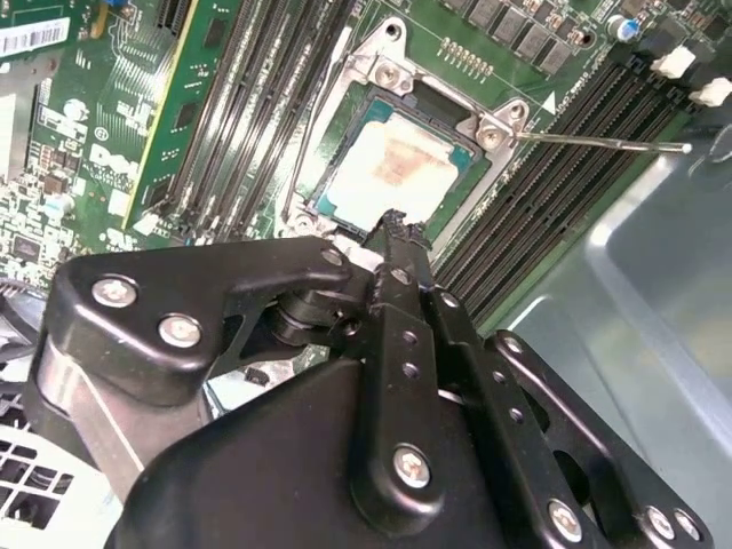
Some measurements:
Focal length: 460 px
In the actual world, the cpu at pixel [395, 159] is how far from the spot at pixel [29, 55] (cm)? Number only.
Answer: 11.8
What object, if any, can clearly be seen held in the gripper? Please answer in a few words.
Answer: No clearly visible object
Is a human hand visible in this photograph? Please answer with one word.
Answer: No
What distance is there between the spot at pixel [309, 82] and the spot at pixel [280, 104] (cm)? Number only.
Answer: 1.4
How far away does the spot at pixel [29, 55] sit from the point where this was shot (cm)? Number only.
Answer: 12.2
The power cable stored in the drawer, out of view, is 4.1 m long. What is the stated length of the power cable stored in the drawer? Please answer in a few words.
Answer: 4.1 m
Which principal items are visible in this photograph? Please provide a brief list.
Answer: Black gripper, green circuit board, processor, memory slots, metal levers, grey metal panel
